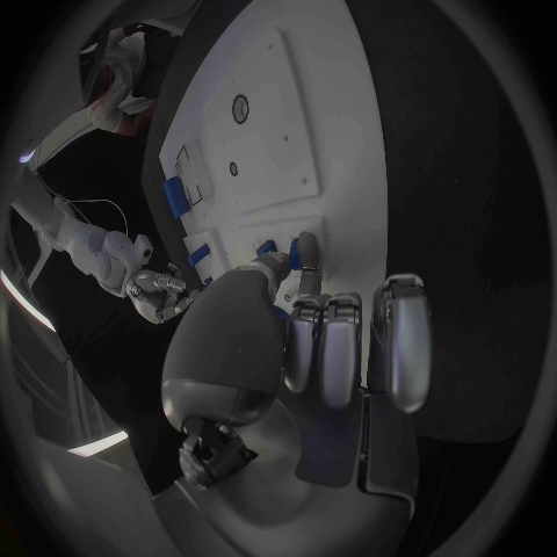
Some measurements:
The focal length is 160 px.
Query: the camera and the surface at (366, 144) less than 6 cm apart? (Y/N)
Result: N
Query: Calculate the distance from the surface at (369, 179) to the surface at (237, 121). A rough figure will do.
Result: around 12 cm
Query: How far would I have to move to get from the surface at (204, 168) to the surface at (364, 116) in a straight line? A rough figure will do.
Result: around 20 cm
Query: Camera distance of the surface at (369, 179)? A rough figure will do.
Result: around 9 cm
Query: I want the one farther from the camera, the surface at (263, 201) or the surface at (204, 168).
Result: the surface at (204, 168)
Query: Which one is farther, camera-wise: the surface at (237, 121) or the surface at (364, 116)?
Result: the surface at (237, 121)
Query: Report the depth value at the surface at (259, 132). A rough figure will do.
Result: around 11 cm
